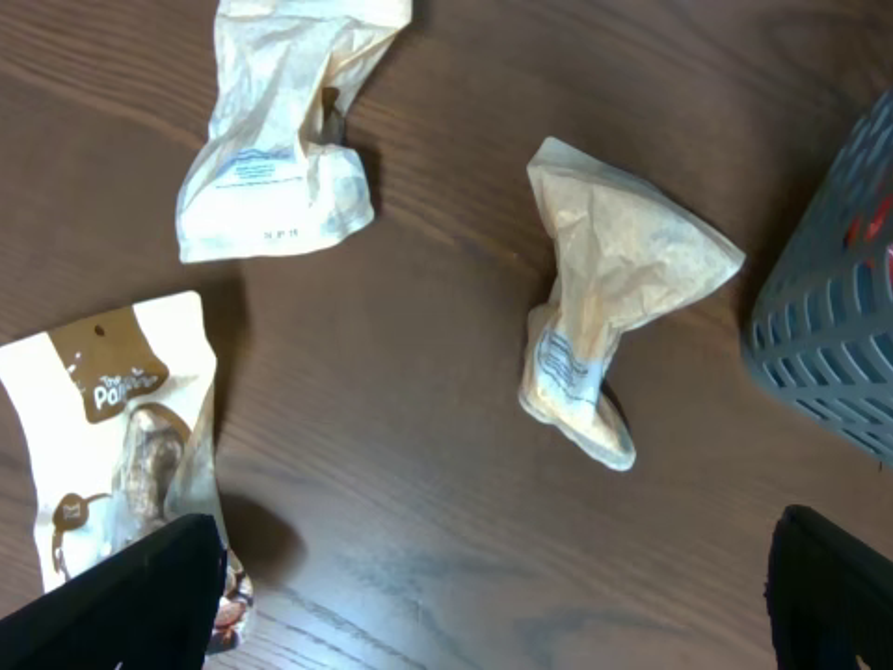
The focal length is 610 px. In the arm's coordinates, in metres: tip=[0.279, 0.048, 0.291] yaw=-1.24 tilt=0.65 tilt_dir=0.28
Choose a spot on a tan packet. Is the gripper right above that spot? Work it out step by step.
Tan packet: pixel (108, 378)
Where the gripper would land: (438, 478)
Error right in the image ≈ -0.210 m
Error up in the image ≈ 0.059 m
Image right, in the arm's axes = (cos(yaw), sin(yaw)) = (cos(-1.24), sin(-1.24)) = (0.325, -0.946)
Image up, in the arm's axes = (-sin(yaw), cos(yaw)) = (0.946, 0.325)
Move = error right × image right + error up × image up = -0.210 × (0.325, -0.946) + 0.059 × (0.946, 0.325) = (-0.012, 0.218) m
New position = tip + move = (0.279, 0.048) + (-0.012, 0.218) = (0.267, 0.266) m
Distance to move = √((-0.012)² + 0.218²) = 0.218 m
Lined up (within 0.02 m)? 0.218 ≥ 0.02, so no
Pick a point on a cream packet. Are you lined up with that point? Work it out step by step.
Cream packet: pixel (646, 259)
Where the gripper would land: (438, 478)
Error right in the image ≈ 0.130 m
Error up in the image ≈ 0.137 m
Image right, in the arm's axes = (cos(yaw), sin(yaw)) = (cos(-1.24), sin(-1.24)) = (0.325, -0.946)
Image up, in the arm's axes = (-sin(yaw), cos(yaw)) = (0.946, 0.325)
Move = error right × image right + error up × image up = 0.130 × (0.325, -0.946) + 0.137 × (0.946, 0.325) = (0.172, -0.078) m
New position = tip + move = (0.279, 0.048) + (0.172, -0.078) = (0.451, -0.030) m
Distance to move = √(0.172² + (-0.078)²) = 0.189 m
Lined up (within 0.02 m)? 0.189 ≥ 0.02, so no
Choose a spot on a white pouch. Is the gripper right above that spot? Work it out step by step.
White pouch: pixel (274, 198)
Where the gripper would land: (438, 478)
Error right in the image ≈ -0.104 m
Error up in the image ≈ 0.169 m
Image right, in the arm's axes = (cos(yaw), sin(yaw)) = (cos(-1.24), sin(-1.24)) = (0.325, -0.946)
Image up, in the arm's axes = (-sin(yaw), cos(yaw)) = (0.946, 0.325)
Move = error right × image right + error up × image up = -0.104 × (0.325, -0.946) + 0.169 × (0.946, 0.325) = (0.126, 0.153) m
New position = tip + move = (0.279, 0.048) + (0.126, 0.153) = (0.405, 0.201) m
Distance to move = √(0.126² + 0.153²) = 0.198 m
Lined up (within 0.02 m)? 0.198 ≥ 0.02, so no
